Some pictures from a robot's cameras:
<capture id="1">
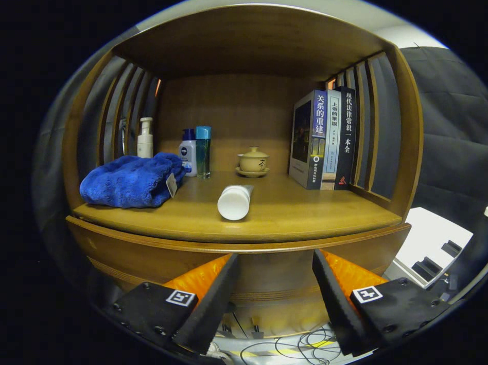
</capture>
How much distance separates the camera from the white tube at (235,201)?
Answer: ~19.1 cm
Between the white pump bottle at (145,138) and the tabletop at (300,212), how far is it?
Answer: ~41.6 cm
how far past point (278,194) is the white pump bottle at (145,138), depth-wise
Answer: ~7.5 cm
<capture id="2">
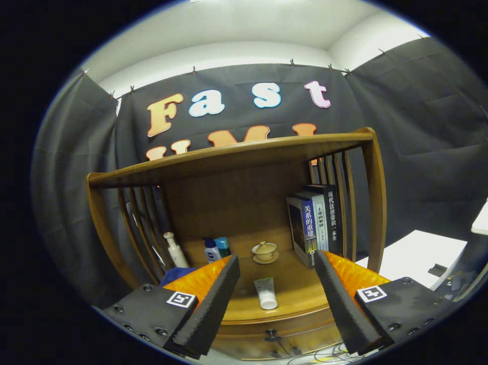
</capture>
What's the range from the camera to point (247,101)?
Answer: ~88.1 cm
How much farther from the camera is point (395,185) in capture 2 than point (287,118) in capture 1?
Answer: 38.3 cm
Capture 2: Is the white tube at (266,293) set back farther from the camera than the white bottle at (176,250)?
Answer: No
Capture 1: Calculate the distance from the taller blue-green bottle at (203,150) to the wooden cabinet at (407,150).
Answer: ~42.3 cm
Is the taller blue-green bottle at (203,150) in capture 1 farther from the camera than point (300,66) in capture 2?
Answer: No
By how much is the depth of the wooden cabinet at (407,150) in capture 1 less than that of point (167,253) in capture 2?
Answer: 31.2 cm
